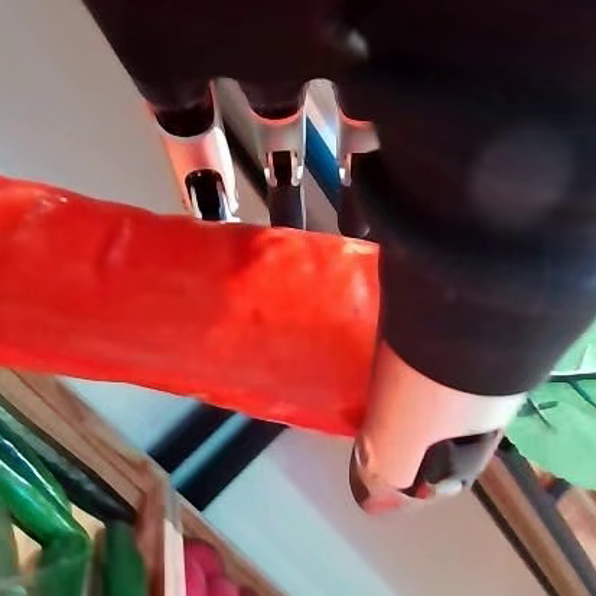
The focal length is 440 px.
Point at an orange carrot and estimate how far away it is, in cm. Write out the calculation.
Location: (119, 295)
Edges: (92, 379), (125, 205)
Size in the image = √((125 − 92)² + (379 − 205)²) = 177 px
True size ≈ 5.0 cm
Distance = focal length × true size / size in the image = 440 × 5.0 / 177 = 12.4 cm
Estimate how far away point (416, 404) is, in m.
0.09
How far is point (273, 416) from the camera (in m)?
0.12
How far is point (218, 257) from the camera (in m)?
0.12
